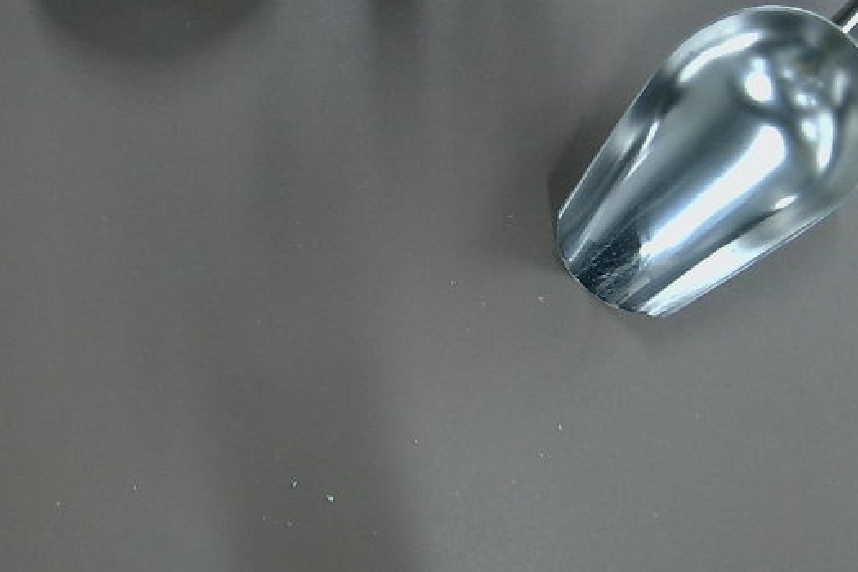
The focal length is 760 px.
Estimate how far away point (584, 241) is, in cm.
35.9
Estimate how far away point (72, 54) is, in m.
0.394
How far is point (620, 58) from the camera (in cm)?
37.3
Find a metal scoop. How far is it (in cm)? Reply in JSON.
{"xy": [752, 133], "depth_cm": 34.3}
